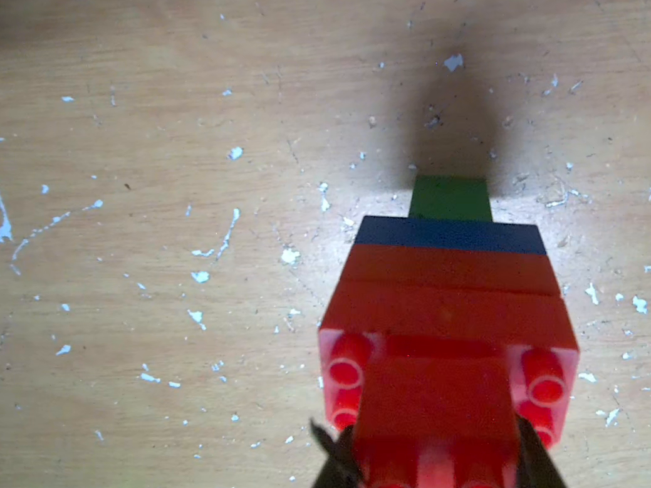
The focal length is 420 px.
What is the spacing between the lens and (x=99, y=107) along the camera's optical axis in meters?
0.207

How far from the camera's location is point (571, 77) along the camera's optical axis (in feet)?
0.471

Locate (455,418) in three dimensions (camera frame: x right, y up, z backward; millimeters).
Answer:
(25, -30, -78)

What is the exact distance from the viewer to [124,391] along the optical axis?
11.66 inches

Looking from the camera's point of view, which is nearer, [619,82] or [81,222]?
[619,82]

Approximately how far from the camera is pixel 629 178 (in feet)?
0.509

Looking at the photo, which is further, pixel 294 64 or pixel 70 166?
pixel 70 166

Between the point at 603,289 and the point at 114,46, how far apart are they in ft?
0.783

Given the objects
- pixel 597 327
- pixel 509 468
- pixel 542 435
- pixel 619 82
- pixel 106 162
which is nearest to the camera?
pixel 509 468

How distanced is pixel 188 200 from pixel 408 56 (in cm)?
12.2

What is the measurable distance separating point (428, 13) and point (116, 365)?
0.830 ft

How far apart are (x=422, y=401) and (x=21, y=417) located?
33.1cm

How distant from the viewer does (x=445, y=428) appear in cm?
7.6

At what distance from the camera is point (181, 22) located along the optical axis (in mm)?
178

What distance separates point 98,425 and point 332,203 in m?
0.224

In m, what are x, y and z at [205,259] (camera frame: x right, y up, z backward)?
(-0.056, -0.006, -0.232)

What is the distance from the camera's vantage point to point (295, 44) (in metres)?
0.169

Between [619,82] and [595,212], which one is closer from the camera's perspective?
[619,82]

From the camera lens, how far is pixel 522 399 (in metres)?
0.096

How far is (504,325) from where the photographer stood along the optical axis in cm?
9.7

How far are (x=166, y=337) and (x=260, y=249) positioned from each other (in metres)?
0.084

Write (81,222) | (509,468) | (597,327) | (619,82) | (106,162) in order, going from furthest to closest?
1. (81,222)
2. (106,162)
3. (597,327)
4. (619,82)
5. (509,468)

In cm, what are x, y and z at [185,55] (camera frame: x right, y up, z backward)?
(-5.5, 7.3, -18.4)
